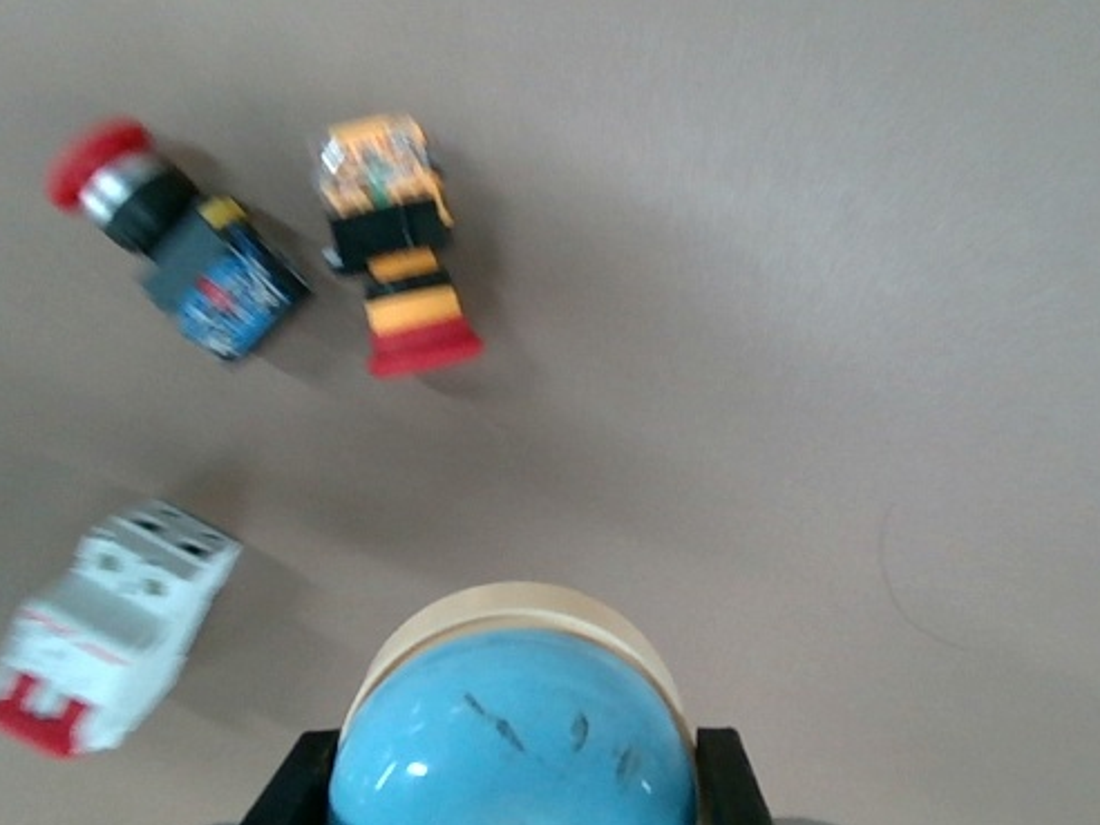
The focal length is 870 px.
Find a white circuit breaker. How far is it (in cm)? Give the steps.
Location: (95, 647)
Endpoints: (42, 751), (168, 504)
Span in the image = √((168 - 42)² + (751 - 504)²) = 277 px
Real span ≈ 9.0 cm
Distance from the camera = focal length · real span / span in the image = 870 · 9.0 / 277 = 28.3 cm
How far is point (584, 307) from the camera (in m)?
0.295
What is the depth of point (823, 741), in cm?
33.3
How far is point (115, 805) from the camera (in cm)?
36.2
